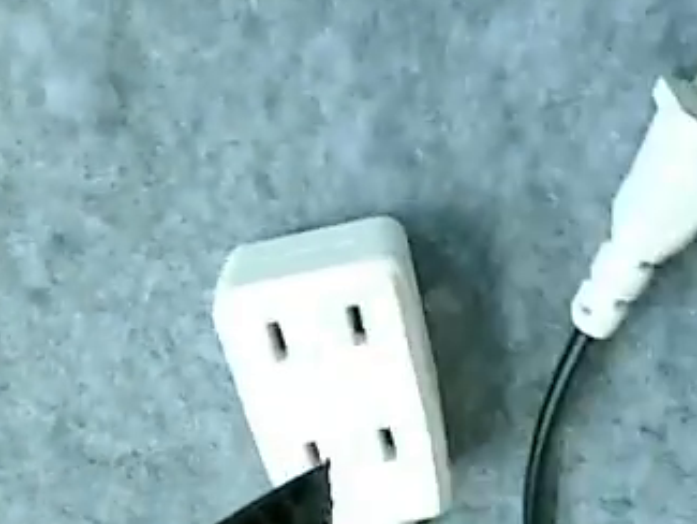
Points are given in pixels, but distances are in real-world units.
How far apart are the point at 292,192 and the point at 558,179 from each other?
0.137ft

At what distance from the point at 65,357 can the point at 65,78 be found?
4.8 cm

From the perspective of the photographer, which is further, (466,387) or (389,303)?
(466,387)

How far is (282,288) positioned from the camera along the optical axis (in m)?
0.14

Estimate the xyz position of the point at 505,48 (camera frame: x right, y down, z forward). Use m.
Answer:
(0.023, -0.031, 0.146)

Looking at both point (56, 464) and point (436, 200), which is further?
point (56, 464)

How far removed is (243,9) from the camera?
0.483ft

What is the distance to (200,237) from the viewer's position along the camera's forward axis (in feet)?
0.52

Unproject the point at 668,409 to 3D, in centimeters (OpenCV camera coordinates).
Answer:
(5.5, 2.5, 16.3)

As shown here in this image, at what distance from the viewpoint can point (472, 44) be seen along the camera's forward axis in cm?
14.6

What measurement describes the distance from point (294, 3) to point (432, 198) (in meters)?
0.04

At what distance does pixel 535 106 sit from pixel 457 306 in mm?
34

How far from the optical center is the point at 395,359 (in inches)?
5.68

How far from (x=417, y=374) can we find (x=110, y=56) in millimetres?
66

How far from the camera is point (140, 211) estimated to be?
15.9 cm

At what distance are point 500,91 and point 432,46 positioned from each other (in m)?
0.01

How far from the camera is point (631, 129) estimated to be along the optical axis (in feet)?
0.49

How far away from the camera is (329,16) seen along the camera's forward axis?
0.480 ft

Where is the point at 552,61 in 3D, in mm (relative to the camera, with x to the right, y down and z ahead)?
(30, -29, 146)

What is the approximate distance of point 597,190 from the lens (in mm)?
152

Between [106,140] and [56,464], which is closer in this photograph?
[106,140]
